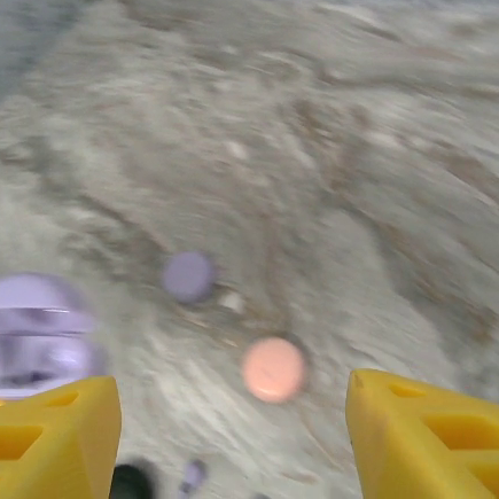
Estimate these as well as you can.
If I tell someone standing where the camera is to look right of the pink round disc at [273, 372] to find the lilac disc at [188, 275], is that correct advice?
no
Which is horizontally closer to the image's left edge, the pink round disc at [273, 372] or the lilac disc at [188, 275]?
the lilac disc
